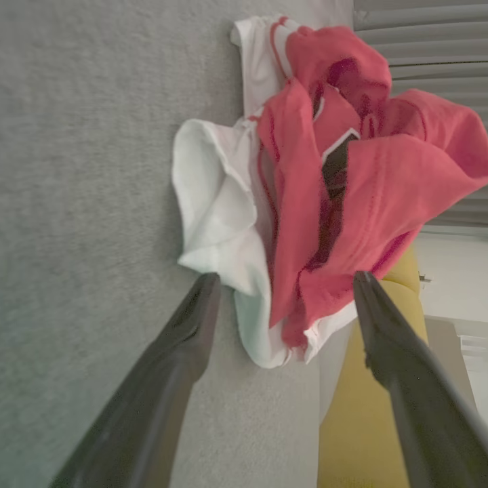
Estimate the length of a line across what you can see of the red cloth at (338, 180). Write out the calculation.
Physical size ≈ 10.9 cm
Endpoints: (267, 101), (402, 252)
Apparent size = √((402 - 267)² + (252 - 101)²) = 203 px
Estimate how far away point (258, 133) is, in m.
0.157
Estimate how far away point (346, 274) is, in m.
0.161
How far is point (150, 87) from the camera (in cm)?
12.6
